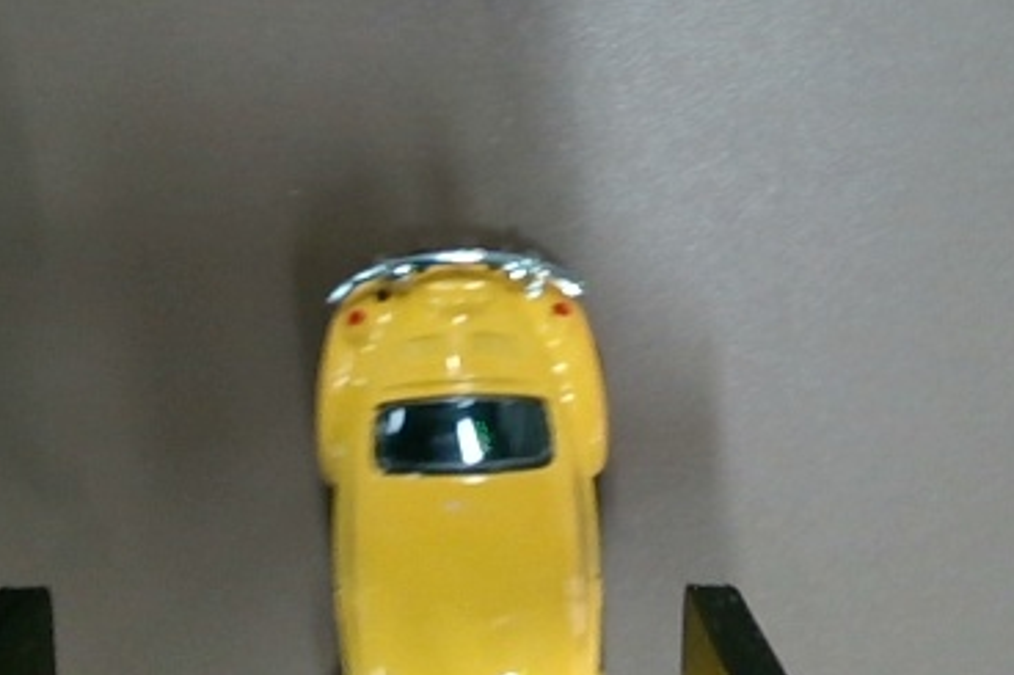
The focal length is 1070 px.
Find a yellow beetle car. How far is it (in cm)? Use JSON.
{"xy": [464, 406], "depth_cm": 15.6}
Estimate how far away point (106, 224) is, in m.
0.183
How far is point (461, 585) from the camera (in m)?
0.155
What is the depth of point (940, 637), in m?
0.191
